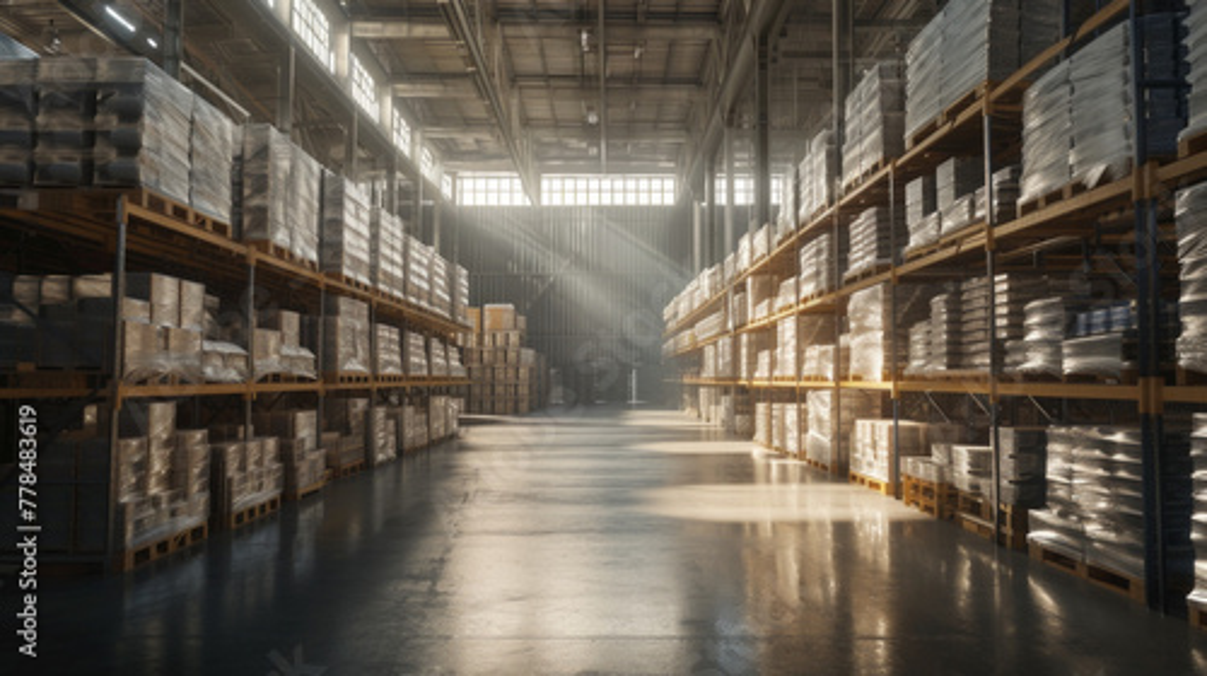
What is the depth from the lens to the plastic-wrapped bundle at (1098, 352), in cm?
439.5
